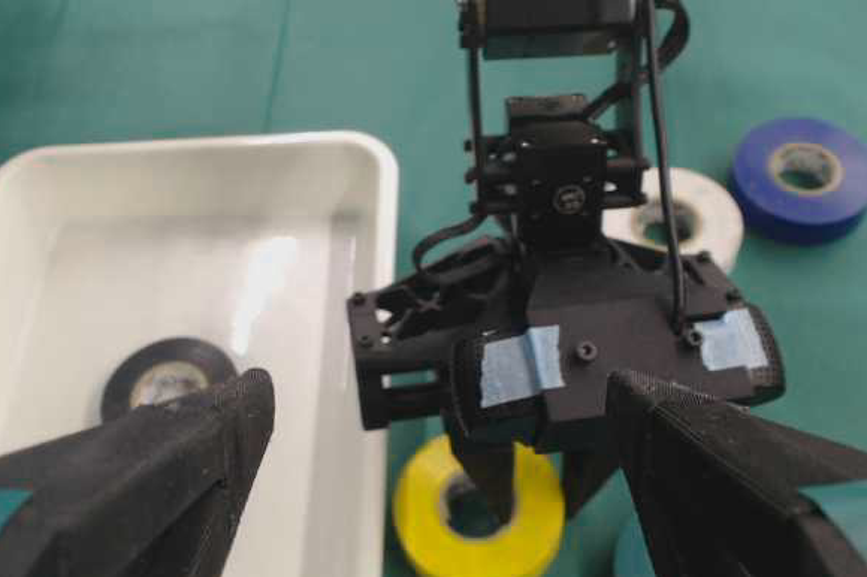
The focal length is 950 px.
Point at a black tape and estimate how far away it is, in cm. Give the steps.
Pixel: (168, 369)
Opposite edges: (105, 390), (221, 352)
Apparent span = sqrt((221 - 105)**2 + (390 - 352)**2) = 122 px
Actual span ~ 5.9 cm
Distance from the camera = focal length * actual span / apparent span = 950 * 5.9 / 122 = 45.9 cm
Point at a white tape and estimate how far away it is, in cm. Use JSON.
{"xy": [706, 210], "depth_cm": 48.8}
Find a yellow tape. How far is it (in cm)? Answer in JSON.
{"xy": [474, 568], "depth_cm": 39.8}
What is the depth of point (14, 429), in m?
0.474
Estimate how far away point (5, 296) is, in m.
0.504
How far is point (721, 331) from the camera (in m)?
0.287
